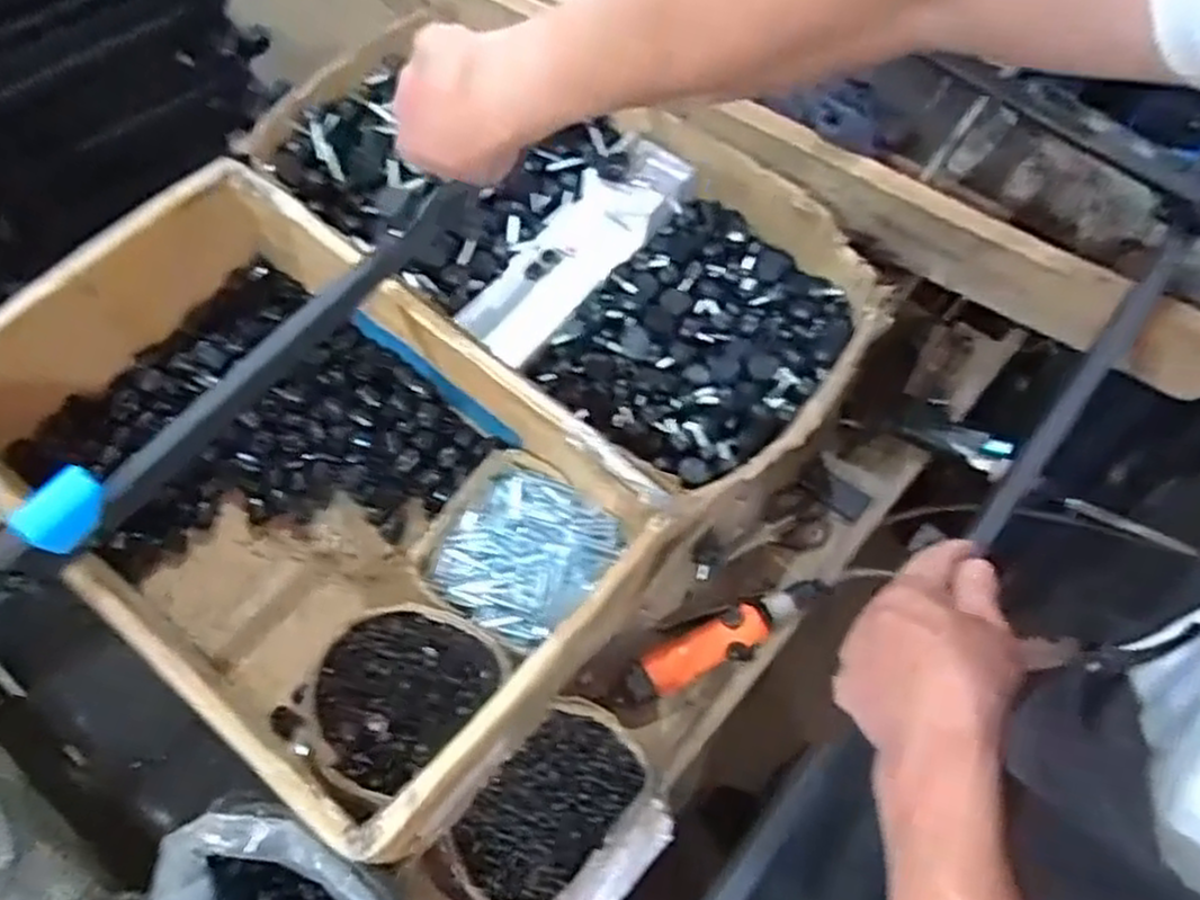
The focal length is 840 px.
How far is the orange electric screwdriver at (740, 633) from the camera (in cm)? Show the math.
Edges: (625, 691), (831, 587)
Actual span across the view ≈ 21.2 cm
Apparent span = √((831 - 625)² + (691 - 587)²) = 231 px
Depth = focal length · actual span / apparent span = 840 · 21.2 / 231 = 77.1 cm
